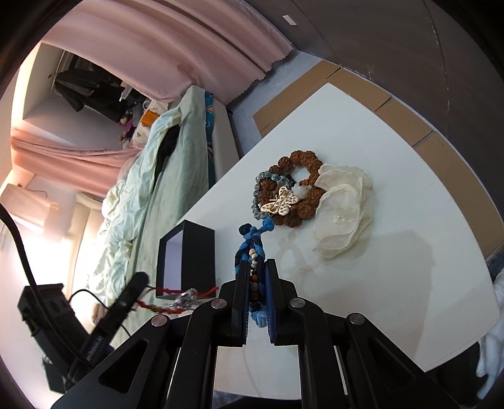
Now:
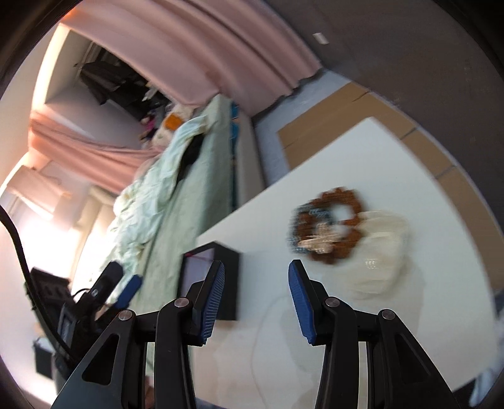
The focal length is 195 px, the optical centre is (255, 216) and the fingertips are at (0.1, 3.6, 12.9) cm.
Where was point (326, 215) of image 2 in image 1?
[285, 179]
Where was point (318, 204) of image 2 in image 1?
[277, 169]
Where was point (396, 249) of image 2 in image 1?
[357, 201]
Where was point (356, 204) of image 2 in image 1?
[313, 163]
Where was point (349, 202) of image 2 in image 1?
[306, 162]
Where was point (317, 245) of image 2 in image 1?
[276, 207]
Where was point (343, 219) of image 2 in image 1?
[302, 179]
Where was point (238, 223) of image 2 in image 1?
[210, 203]
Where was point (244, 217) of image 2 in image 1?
[216, 196]
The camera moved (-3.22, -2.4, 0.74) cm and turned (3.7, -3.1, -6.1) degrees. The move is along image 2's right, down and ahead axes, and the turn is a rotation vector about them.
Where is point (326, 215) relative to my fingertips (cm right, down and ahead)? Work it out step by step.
Same point in image 1: (285, 179)
Lens distortion: too large to triangulate
Depth: about 21.3 cm
Right of the camera: about 8.2 cm
Down from the camera: about 0.0 cm
Offset = (right, down, depth) - fingertips = (8.2, 0.0, 21.3) - (0.1, 3.6, 12.9) = (8.1, -3.6, 8.4) cm
Between the fingers? no
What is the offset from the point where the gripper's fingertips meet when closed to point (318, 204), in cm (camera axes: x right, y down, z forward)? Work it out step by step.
Same point in image 1: (277, 169)
Lens distortion: too large to triangulate
Depth: about 22.3 cm
Right of the camera: about 7.5 cm
Down from the camera: about -1.4 cm
Offset = (right, down, depth) - fingertips = (7.5, -1.4, 22.3) - (0.1, 3.6, 12.9) = (7.4, -5.0, 9.4) cm
Between the fingers? no
